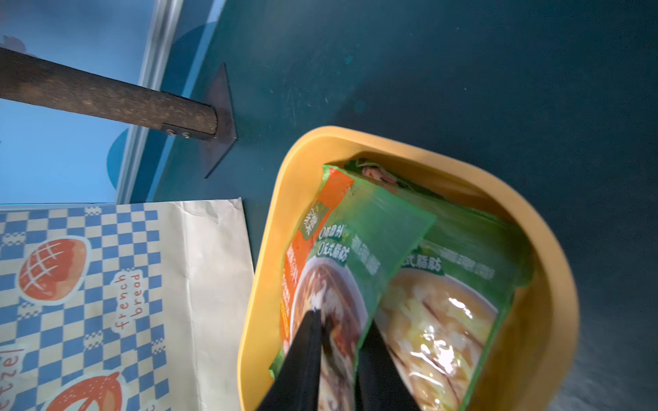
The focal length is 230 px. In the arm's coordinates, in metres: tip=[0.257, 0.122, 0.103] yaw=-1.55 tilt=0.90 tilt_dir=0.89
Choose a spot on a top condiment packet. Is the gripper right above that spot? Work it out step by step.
Top condiment packet: at (355, 241)
Going straight down, the gripper lands at: (422, 281)
Error right in the picture ≈ 0.014 m (as if seen from straight overhead; perspective puts the point's pixel left of the landing spot)
Error up in the picture ≈ 0.035 m
Picture right, in the arm's axes = (cos(yaw), sin(yaw)) = (cos(-1.55), sin(-1.55)) = (0.021, -1.000)
Picture up, in the arm's axes = (-sin(yaw), cos(yaw)) = (1.000, 0.021)
Move = error right × picture right + error up × picture up = 0.014 × (0.021, -1.000) + 0.035 × (1.000, 0.021) = (0.035, -0.013) m
New position = tip + move = (0.257, 0.122) + (0.035, -0.013) = (0.292, 0.109) m
Distance to move = √(0.035² + (-0.013)²) = 0.037 m
Lined up (within 0.02 m)? 0.037 ≥ 0.02, so no
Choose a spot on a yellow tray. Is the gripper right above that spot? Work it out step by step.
Yellow tray: at (271, 249)
Going straight down, the gripper lands at: (422, 281)
Error right in the picture ≈ -0.098 m
Error up in the picture ≈ 0.016 m
Picture right, in the arm's axes = (cos(yaw), sin(yaw)) = (cos(-1.55), sin(-1.55)) = (0.021, -1.000)
Picture up, in the arm's axes = (-sin(yaw), cos(yaw)) = (1.000, 0.021)
Move = error right × picture right + error up × picture up = -0.098 × (0.021, -1.000) + 0.016 × (1.000, 0.021) = (0.014, 0.098) m
New position = tip + move = (0.257, 0.122) + (0.014, 0.098) = (0.271, 0.220) m
Distance to move = √(0.014² + 0.098²) = 0.099 m
Lined up (within 0.02 m)? 0.099 ≥ 0.02, so no
